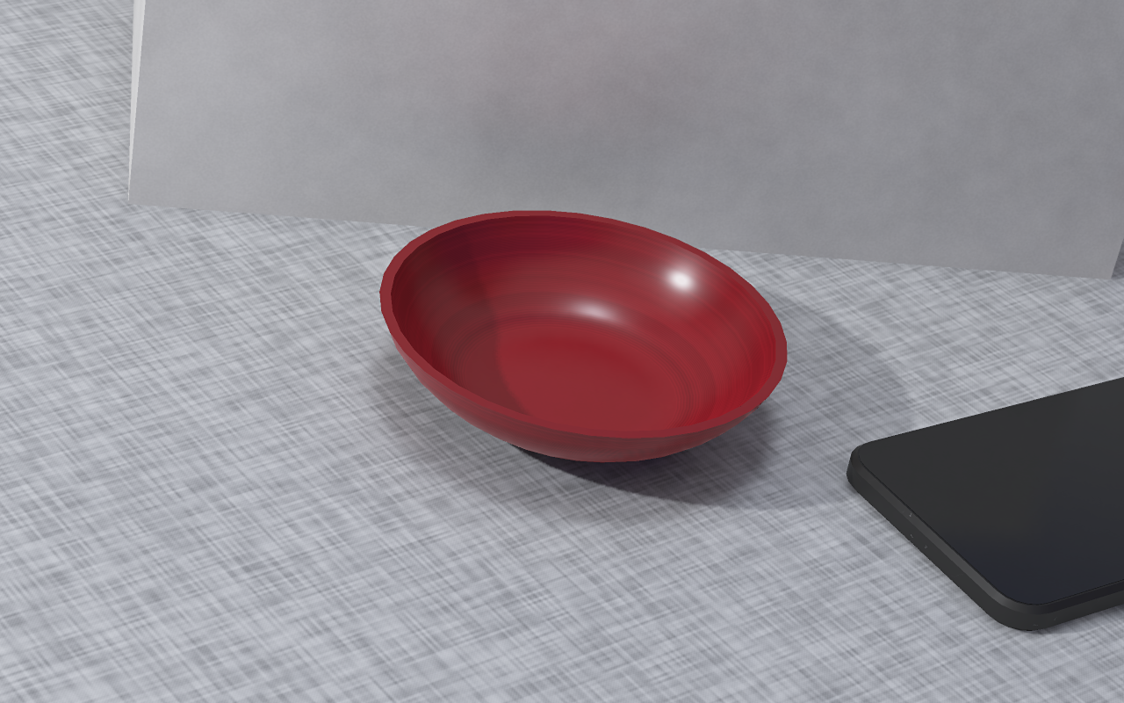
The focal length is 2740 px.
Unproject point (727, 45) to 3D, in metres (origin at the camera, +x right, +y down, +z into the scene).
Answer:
(0.047, -0.088, 0.782)

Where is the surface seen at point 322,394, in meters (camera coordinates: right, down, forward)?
(-0.063, 0.011, 0.723)

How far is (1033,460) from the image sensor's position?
28.99 inches

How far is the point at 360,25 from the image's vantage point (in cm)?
76.5

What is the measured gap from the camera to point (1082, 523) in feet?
2.346

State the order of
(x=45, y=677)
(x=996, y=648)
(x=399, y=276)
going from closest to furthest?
(x=45, y=677), (x=996, y=648), (x=399, y=276)

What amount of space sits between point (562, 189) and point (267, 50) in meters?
0.097

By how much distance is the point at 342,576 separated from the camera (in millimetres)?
660

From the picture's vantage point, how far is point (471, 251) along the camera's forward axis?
759 millimetres

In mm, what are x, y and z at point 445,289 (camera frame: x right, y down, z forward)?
(-32, -17, 750)

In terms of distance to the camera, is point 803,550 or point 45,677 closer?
point 45,677

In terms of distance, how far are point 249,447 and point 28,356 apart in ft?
0.220

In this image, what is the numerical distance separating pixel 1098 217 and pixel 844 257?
3.08 inches

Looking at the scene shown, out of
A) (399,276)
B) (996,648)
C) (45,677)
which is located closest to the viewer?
(45,677)

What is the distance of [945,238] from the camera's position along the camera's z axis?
0.828 m

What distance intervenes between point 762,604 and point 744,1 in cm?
18.9

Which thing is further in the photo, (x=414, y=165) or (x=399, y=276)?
(x=414, y=165)

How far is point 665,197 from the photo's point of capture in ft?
2.651

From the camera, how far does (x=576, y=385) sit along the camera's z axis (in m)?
0.739

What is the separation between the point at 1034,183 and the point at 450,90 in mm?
180

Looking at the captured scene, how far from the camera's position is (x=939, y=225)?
0.825 meters

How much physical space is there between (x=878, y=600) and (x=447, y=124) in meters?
0.197

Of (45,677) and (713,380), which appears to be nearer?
(45,677)
